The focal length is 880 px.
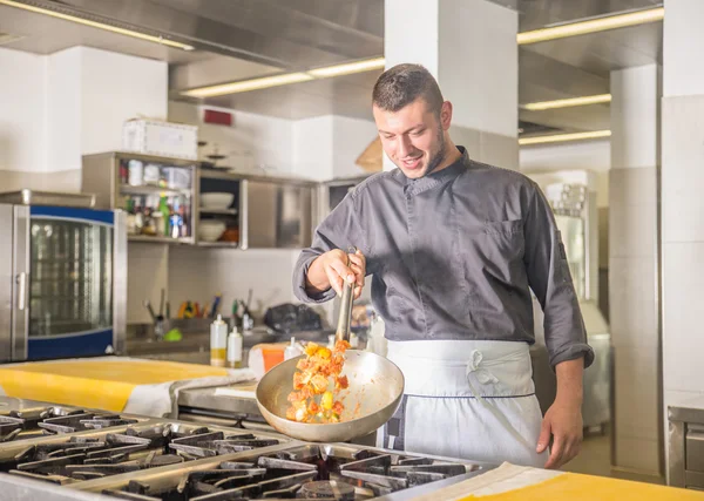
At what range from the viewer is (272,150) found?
807cm

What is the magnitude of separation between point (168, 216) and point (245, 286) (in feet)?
5.06

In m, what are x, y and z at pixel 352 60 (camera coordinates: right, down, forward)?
(0.00, -1.26, 5.82)

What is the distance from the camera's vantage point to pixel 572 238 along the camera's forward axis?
7109mm

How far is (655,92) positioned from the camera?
6.34 metres

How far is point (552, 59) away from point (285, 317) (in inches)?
115

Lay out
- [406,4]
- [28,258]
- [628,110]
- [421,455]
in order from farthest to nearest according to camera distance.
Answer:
[628,110]
[28,258]
[406,4]
[421,455]

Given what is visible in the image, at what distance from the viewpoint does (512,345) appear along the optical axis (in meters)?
2.22

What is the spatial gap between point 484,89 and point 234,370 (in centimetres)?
190

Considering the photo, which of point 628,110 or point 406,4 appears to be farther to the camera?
point 628,110

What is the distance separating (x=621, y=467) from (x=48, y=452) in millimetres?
5351

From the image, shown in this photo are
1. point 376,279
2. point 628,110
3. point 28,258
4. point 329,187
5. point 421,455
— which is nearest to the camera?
point 421,455

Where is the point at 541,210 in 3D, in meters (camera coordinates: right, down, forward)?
(0.49, -0.10, 2.29)

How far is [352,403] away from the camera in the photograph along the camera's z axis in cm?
204

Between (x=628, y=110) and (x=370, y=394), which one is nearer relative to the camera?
(x=370, y=394)

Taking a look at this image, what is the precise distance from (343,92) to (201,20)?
232cm

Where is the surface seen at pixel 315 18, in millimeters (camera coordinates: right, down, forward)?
(-196, -1232, 4668)

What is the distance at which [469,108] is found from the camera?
424 cm

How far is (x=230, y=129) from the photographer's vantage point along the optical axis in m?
7.73

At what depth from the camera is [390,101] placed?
214cm

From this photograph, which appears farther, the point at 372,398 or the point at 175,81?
the point at 175,81

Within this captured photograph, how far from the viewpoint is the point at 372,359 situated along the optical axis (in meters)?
2.02

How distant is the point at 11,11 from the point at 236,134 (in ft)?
9.82
